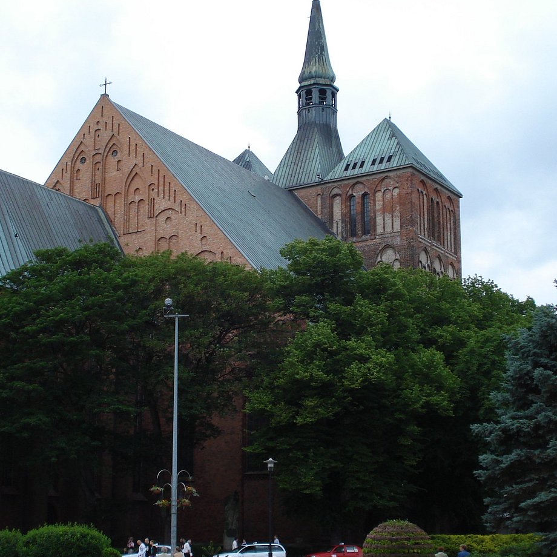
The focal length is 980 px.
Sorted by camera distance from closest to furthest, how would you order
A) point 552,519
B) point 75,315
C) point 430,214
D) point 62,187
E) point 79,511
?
point 552,519
point 75,315
point 79,511
point 62,187
point 430,214

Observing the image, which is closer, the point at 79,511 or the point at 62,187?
the point at 79,511

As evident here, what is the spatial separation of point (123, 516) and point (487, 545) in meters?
17.5

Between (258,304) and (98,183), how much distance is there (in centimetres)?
1648

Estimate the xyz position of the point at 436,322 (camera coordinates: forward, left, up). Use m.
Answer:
(44.86, -7.15, -2.02)

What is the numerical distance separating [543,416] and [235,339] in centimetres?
1497

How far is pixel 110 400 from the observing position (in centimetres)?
3618

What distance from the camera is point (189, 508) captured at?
44.8 meters

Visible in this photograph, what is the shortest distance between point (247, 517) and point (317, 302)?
10.6 m

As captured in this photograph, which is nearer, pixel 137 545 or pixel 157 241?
pixel 137 545

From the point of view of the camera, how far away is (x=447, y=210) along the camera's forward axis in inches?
2643

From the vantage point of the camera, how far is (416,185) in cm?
6256

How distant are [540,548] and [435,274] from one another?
3426 cm

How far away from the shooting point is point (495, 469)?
95.9 ft

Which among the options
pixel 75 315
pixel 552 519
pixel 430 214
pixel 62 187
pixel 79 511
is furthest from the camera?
pixel 430 214

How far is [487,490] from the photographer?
38.0 metres

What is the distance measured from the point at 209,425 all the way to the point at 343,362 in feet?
21.2

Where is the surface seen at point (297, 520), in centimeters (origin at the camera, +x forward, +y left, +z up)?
(4317, -84, -1062)

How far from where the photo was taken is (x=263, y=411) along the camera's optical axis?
37764 millimetres

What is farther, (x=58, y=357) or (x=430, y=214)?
(x=430, y=214)

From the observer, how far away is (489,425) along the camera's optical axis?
3032cm

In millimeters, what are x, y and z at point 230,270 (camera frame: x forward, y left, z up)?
(40275, 1972, 311)

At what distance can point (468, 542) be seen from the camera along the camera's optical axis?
1229 inches
